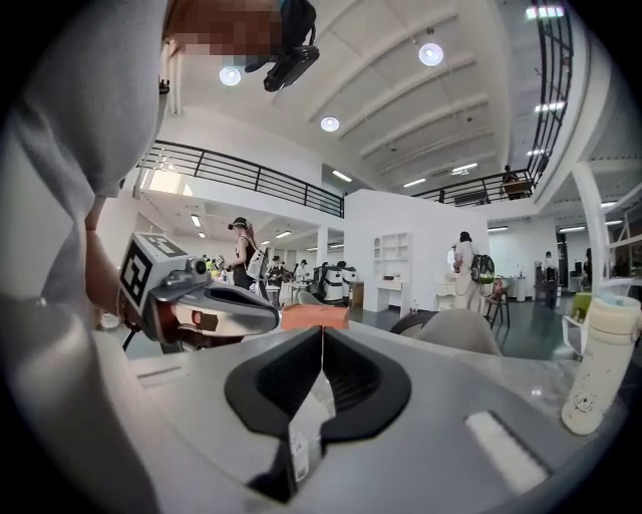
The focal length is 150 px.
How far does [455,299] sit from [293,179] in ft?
16.028

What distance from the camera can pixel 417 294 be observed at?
3010 millimetres

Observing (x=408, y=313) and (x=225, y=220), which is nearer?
(x=408, y=313)

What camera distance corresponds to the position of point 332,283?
3.602 meters

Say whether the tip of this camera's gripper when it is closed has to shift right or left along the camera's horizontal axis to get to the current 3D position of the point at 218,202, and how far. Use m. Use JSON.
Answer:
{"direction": "left", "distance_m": 2.415}

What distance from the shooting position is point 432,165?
5.681 metres

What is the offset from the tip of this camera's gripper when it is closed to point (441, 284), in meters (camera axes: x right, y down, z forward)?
(2.233, 0.568, 2.311)

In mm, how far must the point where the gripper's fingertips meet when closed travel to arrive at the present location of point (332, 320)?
428

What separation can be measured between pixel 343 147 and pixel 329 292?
583.4 cm

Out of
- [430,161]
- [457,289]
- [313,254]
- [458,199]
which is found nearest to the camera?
[457,289]

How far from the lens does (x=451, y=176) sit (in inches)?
221.90

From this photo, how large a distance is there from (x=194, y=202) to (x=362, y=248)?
472.5 centimetres

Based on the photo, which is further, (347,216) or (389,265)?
(347,216)

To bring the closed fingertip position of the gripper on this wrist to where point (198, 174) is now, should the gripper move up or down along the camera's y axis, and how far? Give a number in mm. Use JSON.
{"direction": "up", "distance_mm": 1869}

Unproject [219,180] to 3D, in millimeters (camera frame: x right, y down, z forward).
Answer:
(-2548, -1736, 3024)

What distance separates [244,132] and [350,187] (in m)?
5.193

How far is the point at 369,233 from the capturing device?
4207mm

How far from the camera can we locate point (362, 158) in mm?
6255

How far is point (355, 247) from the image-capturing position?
459.5 centimetres

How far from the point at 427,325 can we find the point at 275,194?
4.292m

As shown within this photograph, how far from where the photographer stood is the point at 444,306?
7.303 ft

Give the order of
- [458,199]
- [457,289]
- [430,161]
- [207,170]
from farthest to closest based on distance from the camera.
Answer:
1. [430,161]
2. [458,199]
3. [207,170]
4. [457,289]

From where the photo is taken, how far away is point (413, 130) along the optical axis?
424.3 centimetres

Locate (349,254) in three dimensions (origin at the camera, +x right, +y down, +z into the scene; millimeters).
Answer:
(796, 80, 4752)

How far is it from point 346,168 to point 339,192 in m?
1.365

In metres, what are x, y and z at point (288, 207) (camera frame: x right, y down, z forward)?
(-1.002, -1.239, 4.038)

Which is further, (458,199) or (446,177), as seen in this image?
(446,177)
